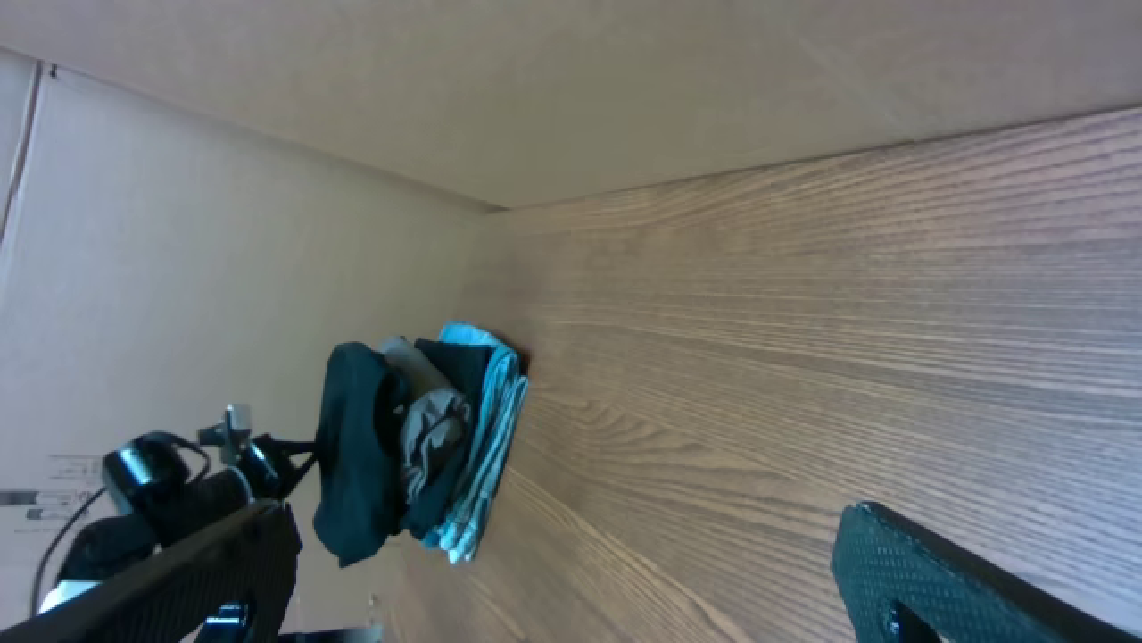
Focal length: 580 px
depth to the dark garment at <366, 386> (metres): 0.72
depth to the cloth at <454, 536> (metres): 0.79
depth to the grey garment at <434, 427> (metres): 0.74
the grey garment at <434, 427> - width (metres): 0.07
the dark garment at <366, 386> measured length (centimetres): 28
